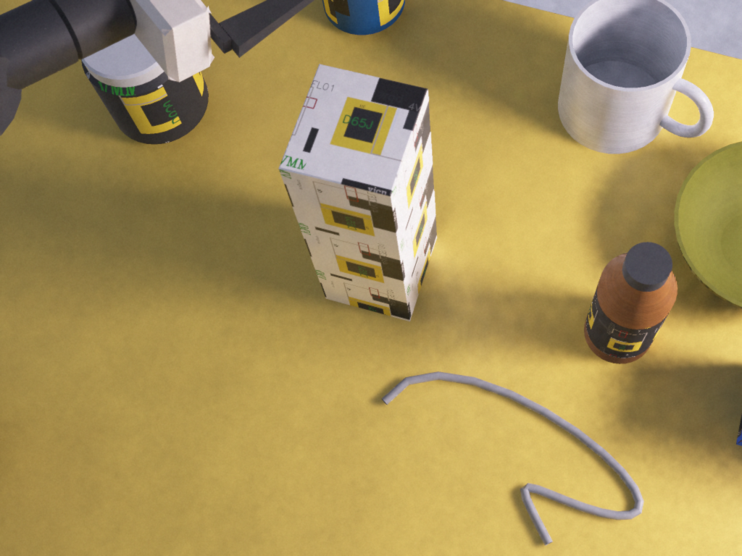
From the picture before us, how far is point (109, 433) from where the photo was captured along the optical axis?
78.6 centimetres

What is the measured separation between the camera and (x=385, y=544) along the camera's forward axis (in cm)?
73.7

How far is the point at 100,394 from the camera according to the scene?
798 millimetres

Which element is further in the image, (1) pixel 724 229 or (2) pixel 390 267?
(1) pixel 724 229

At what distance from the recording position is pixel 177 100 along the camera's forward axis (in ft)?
2.721

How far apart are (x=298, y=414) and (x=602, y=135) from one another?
330 mm

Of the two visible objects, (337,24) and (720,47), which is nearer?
(337,24)

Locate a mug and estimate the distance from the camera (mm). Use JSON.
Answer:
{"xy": [629, 61], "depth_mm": 860}

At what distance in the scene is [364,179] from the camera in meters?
0.596

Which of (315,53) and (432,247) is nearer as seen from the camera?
(432,247)

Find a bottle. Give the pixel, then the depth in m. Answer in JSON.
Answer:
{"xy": [630, 303], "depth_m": 0.673}

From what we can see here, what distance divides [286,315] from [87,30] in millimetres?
304

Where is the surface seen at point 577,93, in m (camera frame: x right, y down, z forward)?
(0.161, -0.144, 0.789)

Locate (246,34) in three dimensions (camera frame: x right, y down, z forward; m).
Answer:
(-0.073, -0.143, 0.593)

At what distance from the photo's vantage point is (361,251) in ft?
2.260

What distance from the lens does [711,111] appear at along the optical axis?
766 mm

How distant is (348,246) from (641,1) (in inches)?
12.35

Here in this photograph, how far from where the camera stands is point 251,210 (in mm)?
847

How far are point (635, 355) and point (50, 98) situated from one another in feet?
1.819
